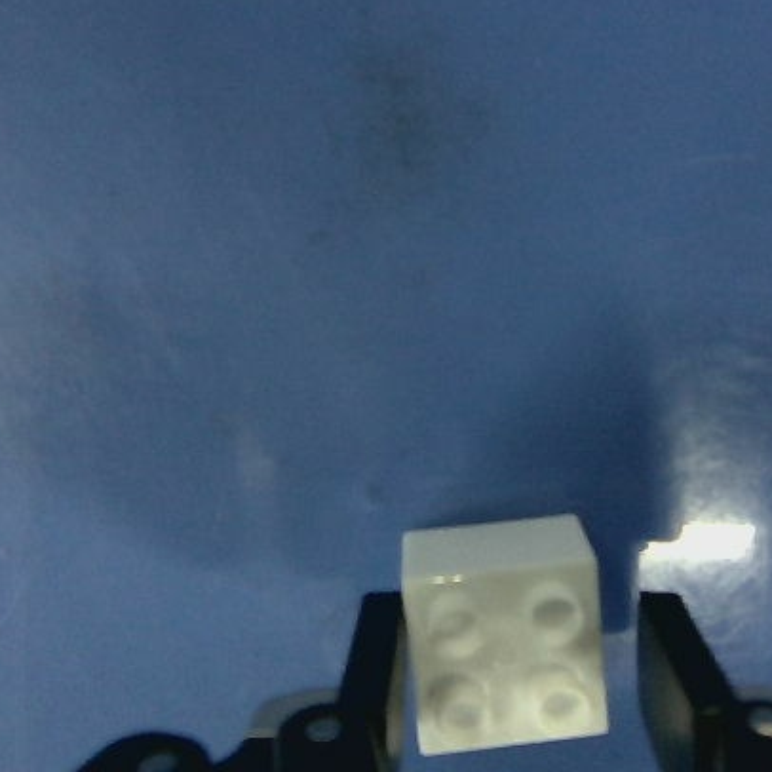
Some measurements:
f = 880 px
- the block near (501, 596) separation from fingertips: 1.6 centimeters
